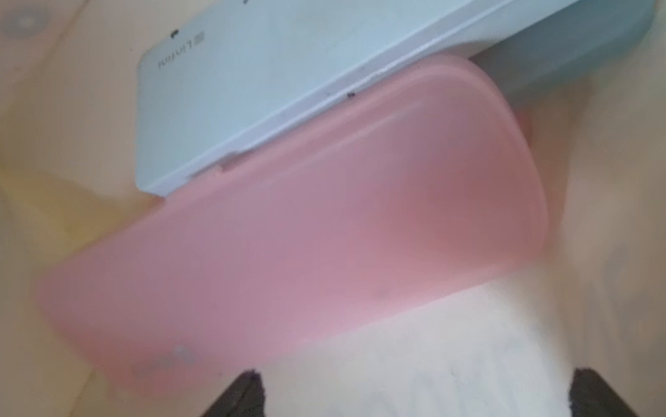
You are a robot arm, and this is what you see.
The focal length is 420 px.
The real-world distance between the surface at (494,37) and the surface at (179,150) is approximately 12.0 centimeters.
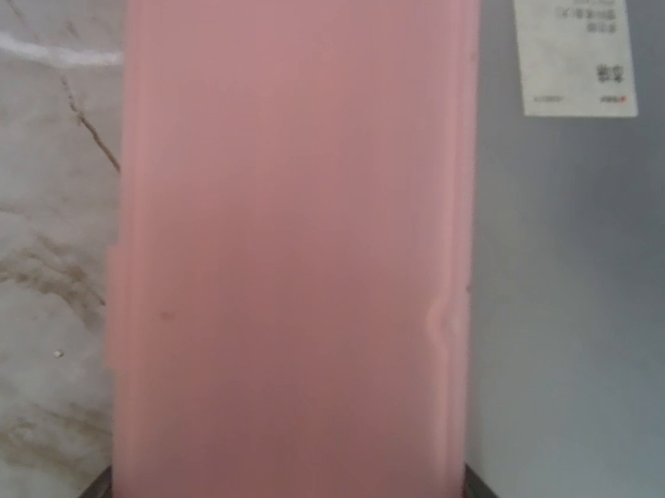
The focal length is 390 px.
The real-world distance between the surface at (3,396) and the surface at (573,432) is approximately 14.4 centimeters.
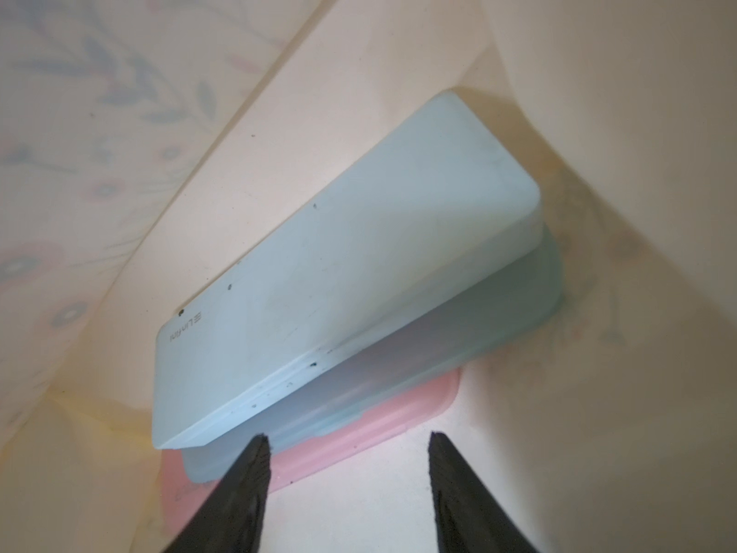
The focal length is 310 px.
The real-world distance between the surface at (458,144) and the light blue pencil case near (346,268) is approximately 6.2 centimeters.
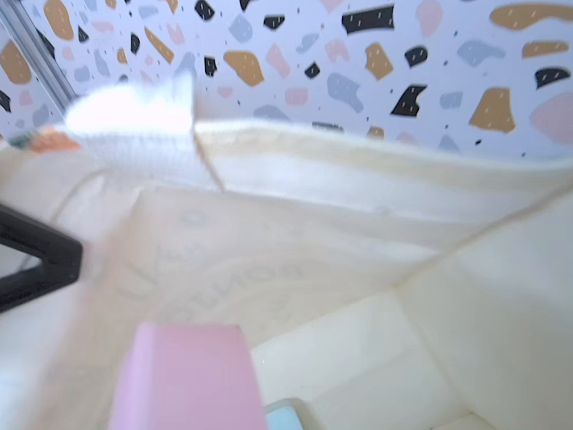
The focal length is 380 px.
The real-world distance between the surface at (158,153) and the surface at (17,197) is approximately 5.1 centimeters.
